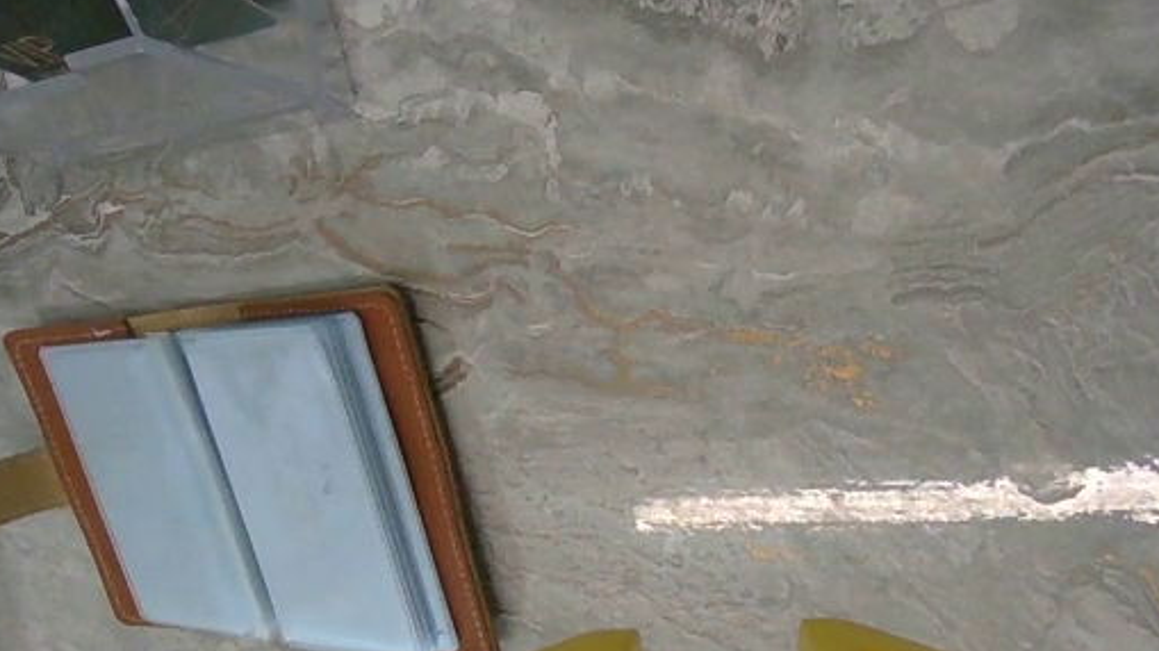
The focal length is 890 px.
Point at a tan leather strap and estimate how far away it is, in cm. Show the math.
Location: (17, 485)
Opposite edges: (4, 457), (23, 516)
Span in pixels = √((23 - 4)² + (516 - 457)²) = 62 px
Actual span ≈ 2.0 cm
Depth = focal length · actual span / span in pixels = 890 · 2.0 / 62 = 28.7 cm
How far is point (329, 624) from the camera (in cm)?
25.0
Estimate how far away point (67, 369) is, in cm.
26.5
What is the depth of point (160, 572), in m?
0.276
